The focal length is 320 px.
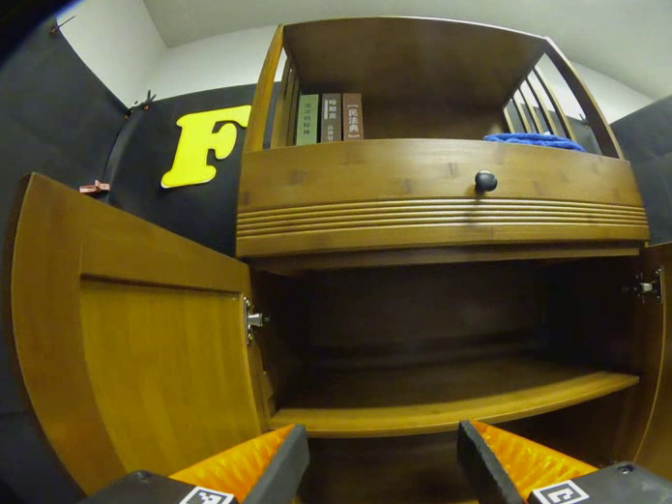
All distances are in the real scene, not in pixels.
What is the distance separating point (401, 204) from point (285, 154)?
122 millimetres

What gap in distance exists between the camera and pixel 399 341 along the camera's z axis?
476 millimetres

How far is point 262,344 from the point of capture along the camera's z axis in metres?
0.29

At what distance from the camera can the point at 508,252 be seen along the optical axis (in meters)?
0.24

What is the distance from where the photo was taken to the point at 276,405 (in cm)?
30.2

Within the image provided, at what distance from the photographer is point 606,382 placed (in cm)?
21.8

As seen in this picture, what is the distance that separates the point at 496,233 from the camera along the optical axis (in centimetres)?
23.7

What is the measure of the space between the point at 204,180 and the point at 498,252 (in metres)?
0.56

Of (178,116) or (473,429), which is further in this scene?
(178,116)

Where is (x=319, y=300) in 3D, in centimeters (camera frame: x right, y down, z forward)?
(-2.8, 9.0, 50.4)

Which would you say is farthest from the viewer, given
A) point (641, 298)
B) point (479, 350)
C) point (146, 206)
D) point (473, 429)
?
point (146, 206)

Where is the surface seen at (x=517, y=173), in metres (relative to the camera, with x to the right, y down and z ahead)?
(0.166, -0.088, 0.246)

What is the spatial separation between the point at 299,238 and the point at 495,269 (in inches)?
14.54

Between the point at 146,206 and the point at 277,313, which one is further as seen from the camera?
the point at 146,206

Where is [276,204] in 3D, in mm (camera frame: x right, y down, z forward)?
(-54, -48, 268)

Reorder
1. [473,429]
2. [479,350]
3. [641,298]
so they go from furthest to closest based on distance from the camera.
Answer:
[479,350] > [641,298] > [473,429]

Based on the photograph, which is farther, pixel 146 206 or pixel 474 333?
pixel 146 206

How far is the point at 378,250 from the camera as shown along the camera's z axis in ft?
0.84

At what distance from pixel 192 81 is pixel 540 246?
94.9 centimetres

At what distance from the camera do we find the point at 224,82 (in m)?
0.68

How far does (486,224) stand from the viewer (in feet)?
0.79

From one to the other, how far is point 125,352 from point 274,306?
0.754ft

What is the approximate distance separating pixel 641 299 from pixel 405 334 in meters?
0.36
